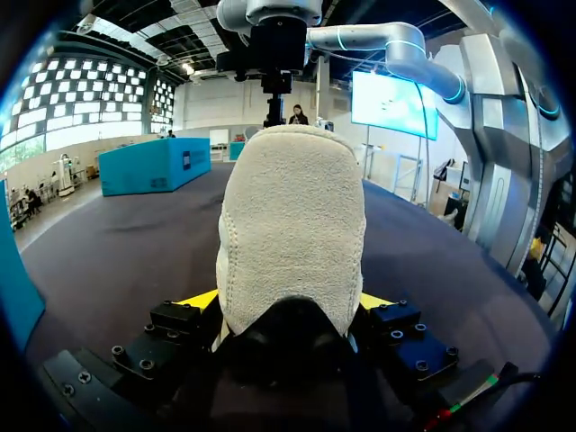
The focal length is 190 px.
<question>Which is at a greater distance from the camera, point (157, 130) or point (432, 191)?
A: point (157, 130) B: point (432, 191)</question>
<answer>A</answer>
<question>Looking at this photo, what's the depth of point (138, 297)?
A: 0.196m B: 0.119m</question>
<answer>B</answer>
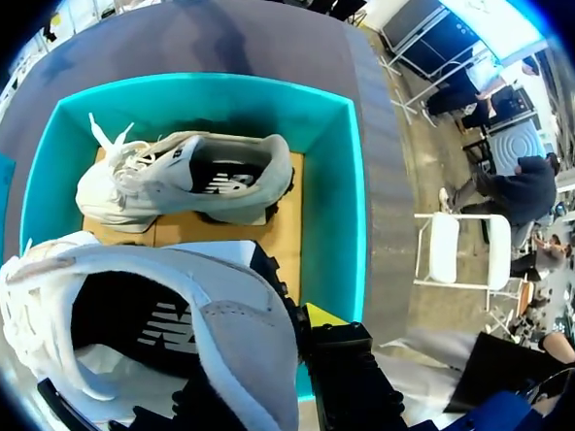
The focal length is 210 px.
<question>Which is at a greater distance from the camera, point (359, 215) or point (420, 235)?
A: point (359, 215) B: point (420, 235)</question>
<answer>B</answer>
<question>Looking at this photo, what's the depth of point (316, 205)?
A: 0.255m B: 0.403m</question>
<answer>A</answer>
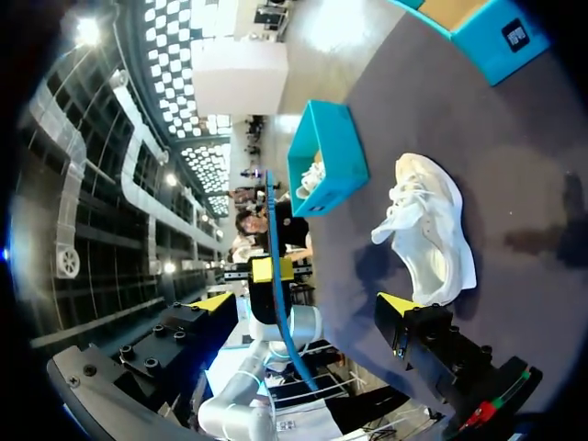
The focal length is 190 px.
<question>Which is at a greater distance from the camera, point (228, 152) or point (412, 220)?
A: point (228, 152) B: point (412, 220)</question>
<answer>A</answer>
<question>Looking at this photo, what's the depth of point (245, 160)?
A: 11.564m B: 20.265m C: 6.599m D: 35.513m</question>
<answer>C</answer>
